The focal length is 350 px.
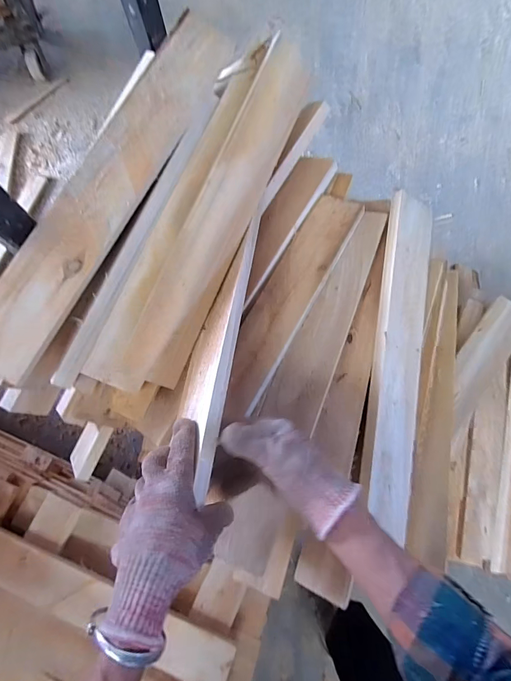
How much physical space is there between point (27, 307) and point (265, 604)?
61.7cm

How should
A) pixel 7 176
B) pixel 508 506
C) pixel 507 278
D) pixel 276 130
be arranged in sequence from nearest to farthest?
1. pixel 276 130
2. pixel 508 506
3. pixel 507 278
4. pixel 7 176

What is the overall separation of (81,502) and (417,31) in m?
2.227

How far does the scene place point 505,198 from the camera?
1342 millimetres

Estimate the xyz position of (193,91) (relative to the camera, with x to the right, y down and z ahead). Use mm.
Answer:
(-76, -307, 437)

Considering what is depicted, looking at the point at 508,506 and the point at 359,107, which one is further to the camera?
the point at 359,107

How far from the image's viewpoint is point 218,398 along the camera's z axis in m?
0.375

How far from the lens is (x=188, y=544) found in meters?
0.287

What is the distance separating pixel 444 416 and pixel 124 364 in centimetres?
51.2

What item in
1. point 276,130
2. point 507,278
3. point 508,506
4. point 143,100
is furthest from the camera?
point 507,278

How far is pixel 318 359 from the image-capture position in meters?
0.481

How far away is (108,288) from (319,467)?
1.015 feet

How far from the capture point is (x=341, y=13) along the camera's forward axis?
1.666m

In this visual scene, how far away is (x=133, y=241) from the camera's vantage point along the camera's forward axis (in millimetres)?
427

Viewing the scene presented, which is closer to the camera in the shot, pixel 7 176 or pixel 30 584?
pixel 30 584

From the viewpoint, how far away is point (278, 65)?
0.480 metres

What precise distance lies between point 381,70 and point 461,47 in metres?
0.387

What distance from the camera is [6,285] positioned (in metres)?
0.379

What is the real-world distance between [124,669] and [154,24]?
676mm

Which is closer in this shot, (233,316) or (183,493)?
(183,493)

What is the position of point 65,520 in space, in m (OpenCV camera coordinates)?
(-0.352, 0.334, 0.656)

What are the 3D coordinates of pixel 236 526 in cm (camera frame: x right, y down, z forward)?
(-2.4, 22.8, 43.2)

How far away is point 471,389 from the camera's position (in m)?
0.654
